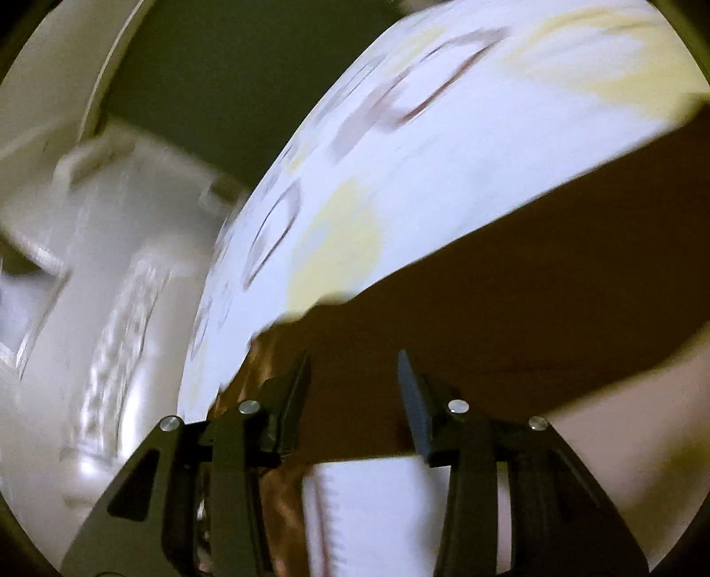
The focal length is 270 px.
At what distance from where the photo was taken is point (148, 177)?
6.934ft

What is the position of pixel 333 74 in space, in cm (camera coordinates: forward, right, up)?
(191.2, -20.3, 191.5)

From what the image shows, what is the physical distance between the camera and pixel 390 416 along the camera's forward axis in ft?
0.522

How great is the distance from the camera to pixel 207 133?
218.2cm

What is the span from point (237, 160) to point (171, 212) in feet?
2.939

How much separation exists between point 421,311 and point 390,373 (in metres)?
0.046

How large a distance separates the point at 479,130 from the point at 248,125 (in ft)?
8.965

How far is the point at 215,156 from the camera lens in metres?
2.403

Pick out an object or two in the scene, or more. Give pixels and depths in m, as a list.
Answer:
- garment (510, 289): 0.130 m
- headboard (128, 337): 1.045 m

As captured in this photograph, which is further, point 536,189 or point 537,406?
point 536,189

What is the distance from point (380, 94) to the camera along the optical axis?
17.70 inches

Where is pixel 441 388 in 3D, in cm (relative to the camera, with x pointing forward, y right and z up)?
(8.8, 3.0, -3.5)

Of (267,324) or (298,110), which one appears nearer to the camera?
(267,324)

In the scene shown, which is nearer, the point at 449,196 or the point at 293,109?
the point at 449,196

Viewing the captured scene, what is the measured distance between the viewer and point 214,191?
2.379 m

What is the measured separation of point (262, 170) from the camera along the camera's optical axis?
258.0 centimetres

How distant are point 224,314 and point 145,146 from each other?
9.837 ft

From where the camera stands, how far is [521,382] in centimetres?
10.6
